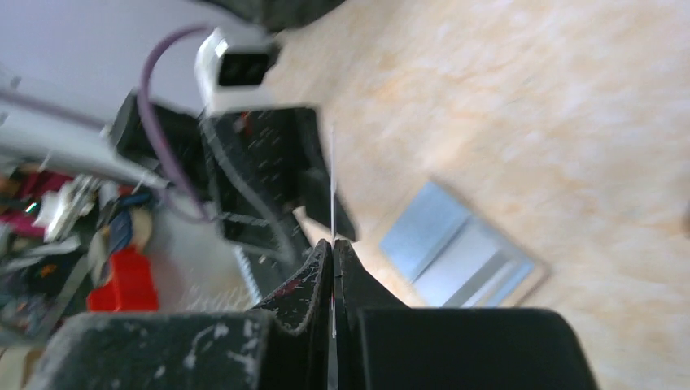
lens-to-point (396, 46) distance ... 0.470 metres
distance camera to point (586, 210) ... 0.289 metres
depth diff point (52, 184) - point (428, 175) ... 0.988 metres
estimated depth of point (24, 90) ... 0.600 metres
